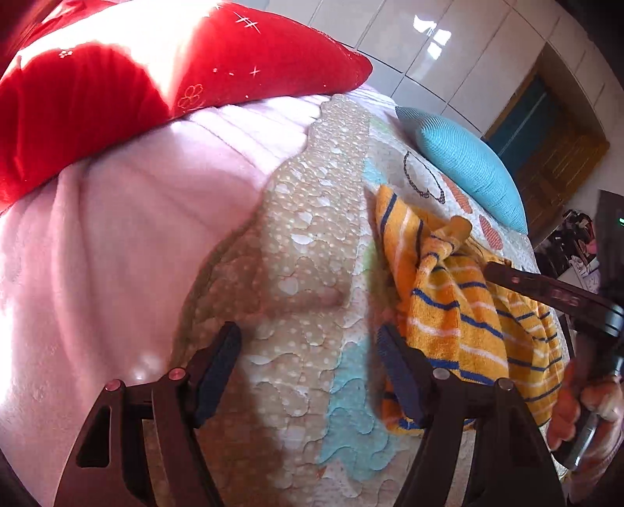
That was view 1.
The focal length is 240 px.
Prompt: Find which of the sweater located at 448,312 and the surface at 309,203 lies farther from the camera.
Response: The surface at 309,203 lies farther out.

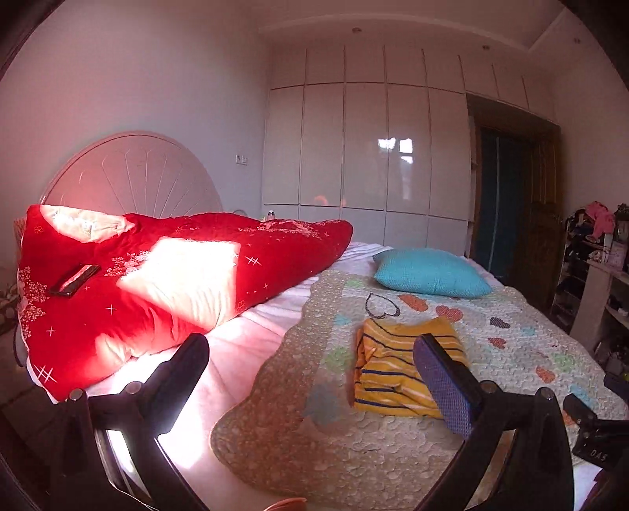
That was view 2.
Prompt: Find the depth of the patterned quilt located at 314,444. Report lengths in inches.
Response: 10.0 in, roughly.

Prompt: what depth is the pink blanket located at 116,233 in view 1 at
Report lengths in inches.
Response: Roughly 5.0 in.

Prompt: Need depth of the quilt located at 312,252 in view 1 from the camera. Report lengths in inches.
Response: Depth: 6.9 in.

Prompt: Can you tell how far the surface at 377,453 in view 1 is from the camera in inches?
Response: The depth is 4.3 in.

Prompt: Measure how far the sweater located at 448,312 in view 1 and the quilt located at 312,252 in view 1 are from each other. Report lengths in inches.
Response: It comes to 4.3 in.

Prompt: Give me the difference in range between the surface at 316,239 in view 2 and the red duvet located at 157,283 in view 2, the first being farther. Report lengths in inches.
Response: By about 21.2 in.

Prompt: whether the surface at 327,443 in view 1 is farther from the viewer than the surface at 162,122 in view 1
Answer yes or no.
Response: No

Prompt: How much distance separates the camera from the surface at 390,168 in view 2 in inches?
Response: About 81.1 in from the camera.

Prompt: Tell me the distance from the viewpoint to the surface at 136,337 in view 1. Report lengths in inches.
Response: Looks like 4.0 in.

